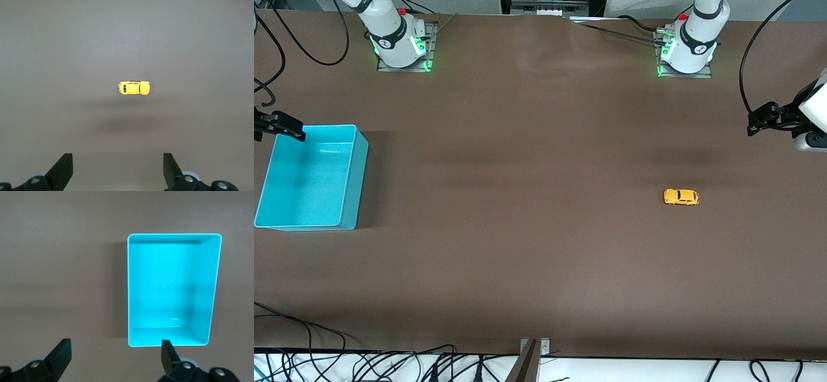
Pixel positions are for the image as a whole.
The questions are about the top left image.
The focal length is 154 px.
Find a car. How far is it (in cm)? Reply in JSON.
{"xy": [134, 87], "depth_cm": 51.8}
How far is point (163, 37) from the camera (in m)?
0.517
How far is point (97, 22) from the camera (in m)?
0.503
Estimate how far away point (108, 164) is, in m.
0.613
